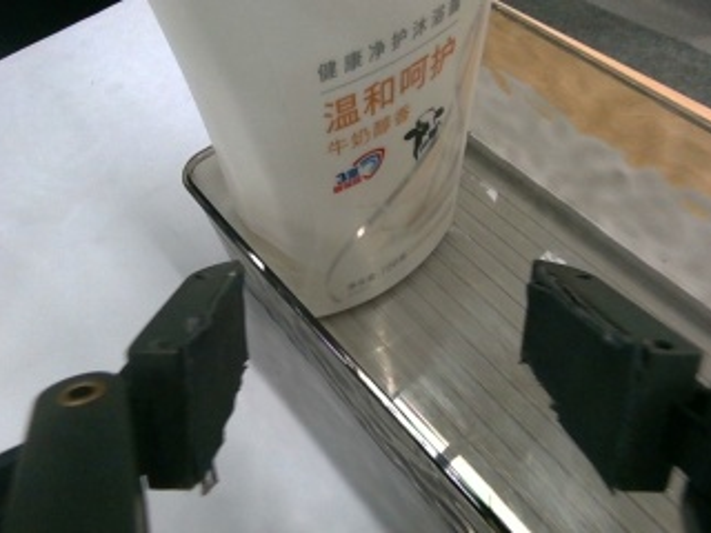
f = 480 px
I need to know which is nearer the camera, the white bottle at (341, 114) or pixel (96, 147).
Between the white bottle at (341, 114) and pixel (96, 147), the one more in the foreground is the white bottle at (341, 114).
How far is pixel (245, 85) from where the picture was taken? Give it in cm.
Seen from the camera, pixel (245, 85) lies at a depth of 11.1 centimeters.
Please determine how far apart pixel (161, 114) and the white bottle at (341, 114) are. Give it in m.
The Euclidean distance from pixel (161, 114) to the white bottle at (341, 114) measures 0.219 meters.
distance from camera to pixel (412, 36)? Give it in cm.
From the viewpoint of this photo, pixel (412, 36) is 11.7 centimeters away.
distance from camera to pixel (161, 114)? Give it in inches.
Pixel (161, 114) appears at a camera distance of 11.8 inches.
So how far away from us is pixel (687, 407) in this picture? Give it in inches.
The distance from the camera to pixel (687, 407) is 2.8 inches.
